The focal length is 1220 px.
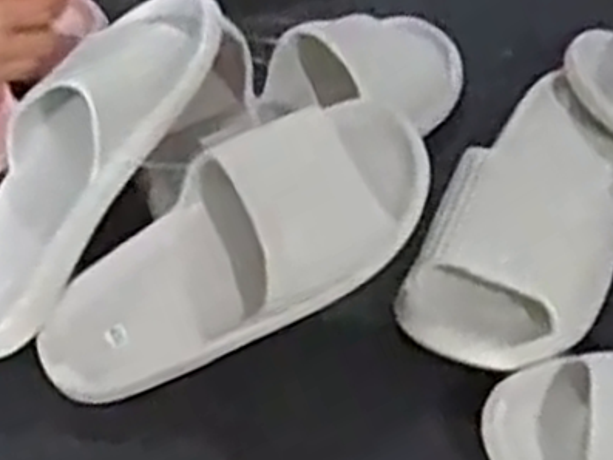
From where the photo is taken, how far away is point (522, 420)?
0.73 meters

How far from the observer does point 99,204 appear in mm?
755

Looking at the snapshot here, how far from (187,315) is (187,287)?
1.7cm

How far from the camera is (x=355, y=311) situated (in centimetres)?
75.8

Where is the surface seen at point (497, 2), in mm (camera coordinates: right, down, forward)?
(182, -218, 1185)

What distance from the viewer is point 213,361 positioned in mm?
738

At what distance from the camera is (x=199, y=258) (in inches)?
29.15

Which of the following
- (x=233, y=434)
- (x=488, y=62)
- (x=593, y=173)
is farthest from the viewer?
(x=488, y=62)

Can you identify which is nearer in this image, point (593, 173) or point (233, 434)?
point (233, 434)

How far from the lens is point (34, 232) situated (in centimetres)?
75.6

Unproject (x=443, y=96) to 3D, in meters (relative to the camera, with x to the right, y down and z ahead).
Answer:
(0.102, -0.100, 0.924)

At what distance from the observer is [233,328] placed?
73.4 cm

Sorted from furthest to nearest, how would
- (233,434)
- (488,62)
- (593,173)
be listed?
1. (488,62)
2. (593,173)
3. (233,434)

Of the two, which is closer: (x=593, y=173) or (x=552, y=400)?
(x=552, y=400)

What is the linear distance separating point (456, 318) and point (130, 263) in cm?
20.3

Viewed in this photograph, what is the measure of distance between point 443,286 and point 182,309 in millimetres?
165

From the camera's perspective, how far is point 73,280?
29.31 inches

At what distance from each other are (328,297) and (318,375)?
0.05m

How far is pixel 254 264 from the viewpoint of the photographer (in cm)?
73.4

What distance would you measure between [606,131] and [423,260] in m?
0.18

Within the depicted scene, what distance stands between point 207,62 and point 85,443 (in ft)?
0.85

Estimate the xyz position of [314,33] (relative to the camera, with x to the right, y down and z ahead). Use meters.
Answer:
(0.005, -0.145, 0.899)
